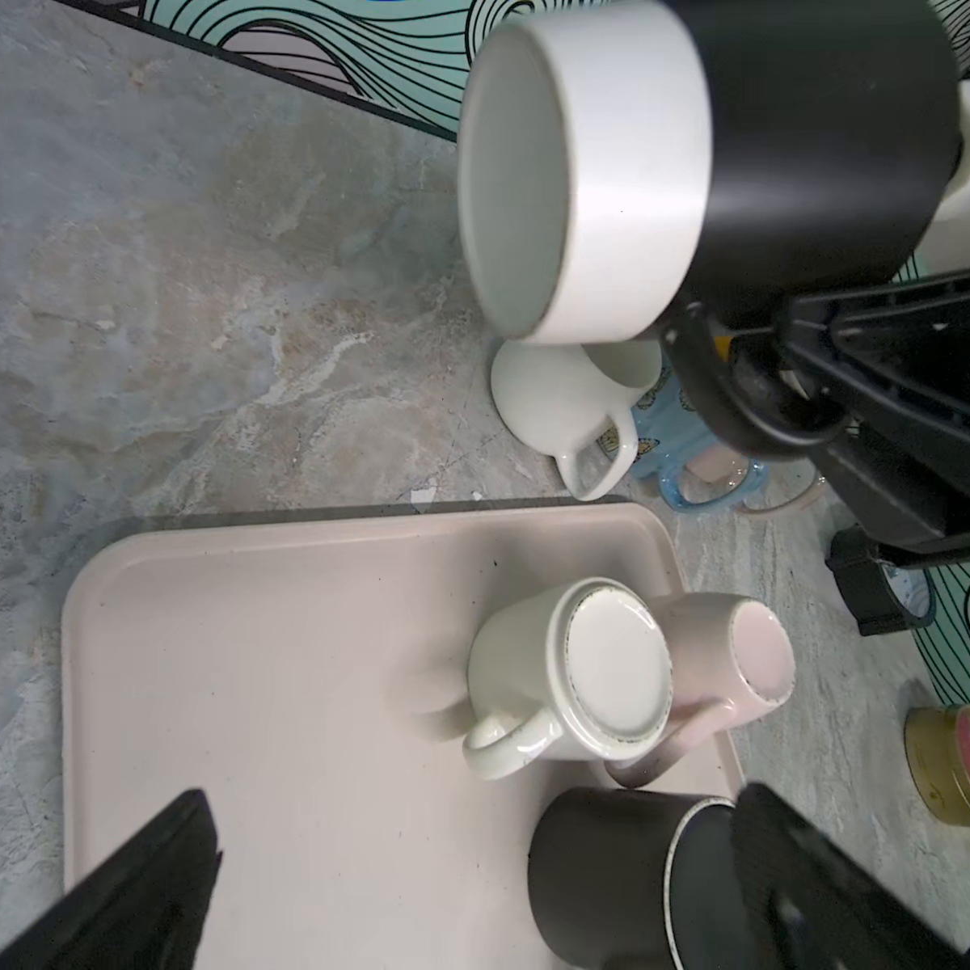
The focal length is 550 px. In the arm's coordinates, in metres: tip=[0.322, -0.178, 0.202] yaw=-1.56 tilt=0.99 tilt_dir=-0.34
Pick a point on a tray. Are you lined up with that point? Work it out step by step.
Tray: pixel (264, 651)
Going straight down, the gripper lands at: (269, 792)
Offset right in the image ≈ -0.011 m
Offset up in the image ≈ 0.057 m
Image right, in the arm's axes = (cos(yaw), sin(yaw)) = (cos(-1.56), sin(-1.56)) = (0.011, -1.000)
Image up, in the arm's axes = (-sin(yaw), cos(yaw)) = (1.000, 0.011)
Move = offset right × image right + offset up × image up = -0.011 × (0.011, -1.000) + 0.057 × (1.000, 0.011) = (0.057, 0.012) m
New position = tip + move = (0.322, -0.178) + (0.057, 0.012) = (0.379, -0.166) m
Distance to move = √(0.057² + 0.012²) = 0.058 m
Lined up (within 0.02 m)? 0.058 ≥ 0.02, so no
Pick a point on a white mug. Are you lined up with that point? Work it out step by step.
White mug: pixel (566, 389)
Going straight down, the gripper lands at: (269, 792)
Offset right in the image ≈ 0.137 m
Offset up in the image ≈ 0.212 m
Image right, in the arm's axes = (cos(yaw), sin(yaw)) = (cos(-1.56), sin(-1.56)) = (0.011, -1.000)
Image up, in the arm's axes = (-sin(yaw), cos(yaw)) = (1.000, 0.011)
Move = offset right × image right + offset up × image up = 0.137 × (0.011, -1.000) + 0.212 × (1.000, 0.011) = (0.214, -0.135) m
New position = tip + move = (0.322, -0.178) + (0.214, -0.135) = (0.536, -0.313) m
Distance to move = √(0.214² + (-0.135)²) = 0.253 m
Lined up (within 0.02 m)? 0.253 ≥ 0.02, so no
